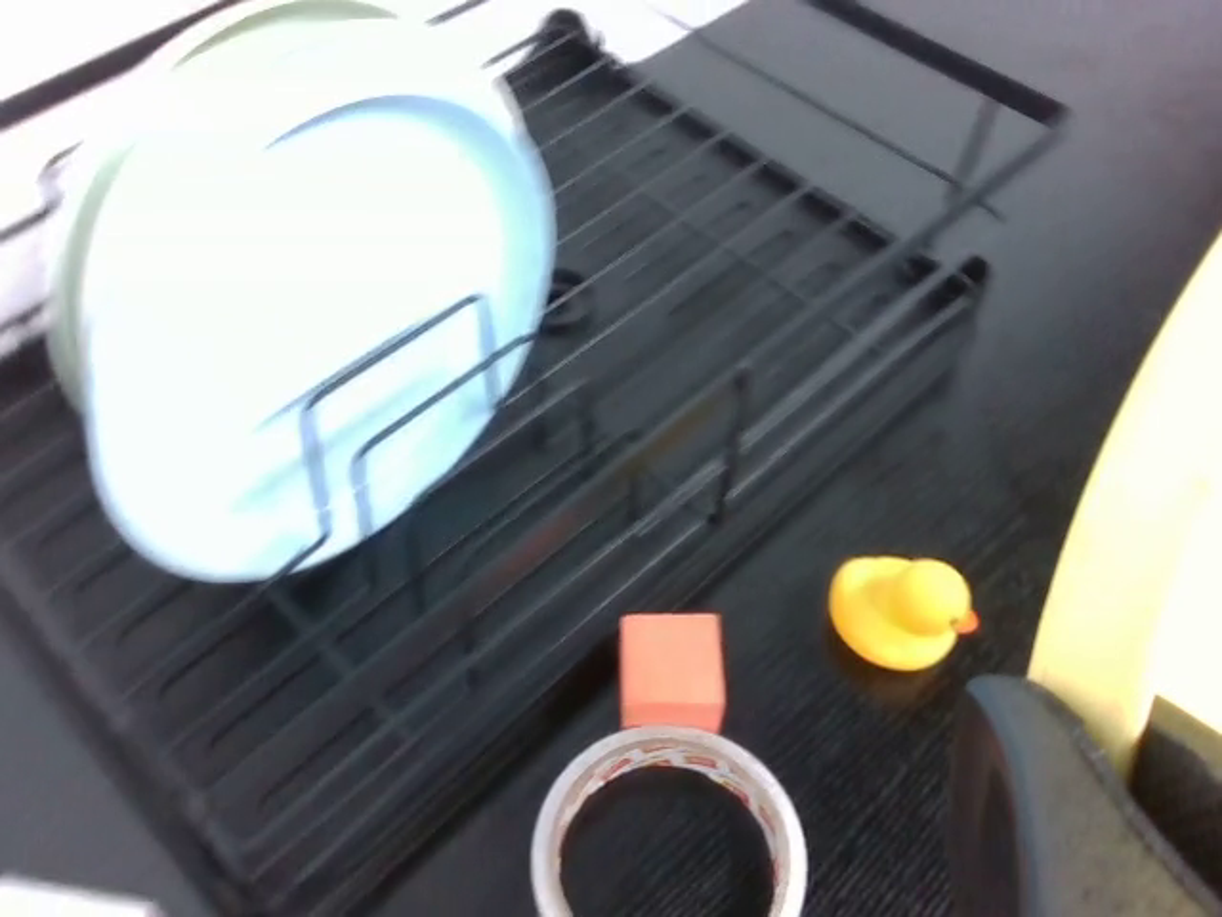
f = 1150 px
**Tell me if the yellow rubber duck would slide into a 3 cm opening without touching the sides. Reply YES or NO.**
NO

**How wide should I open the fingers to get around the orange cube? Measure in centimeters.**
3.9 cm

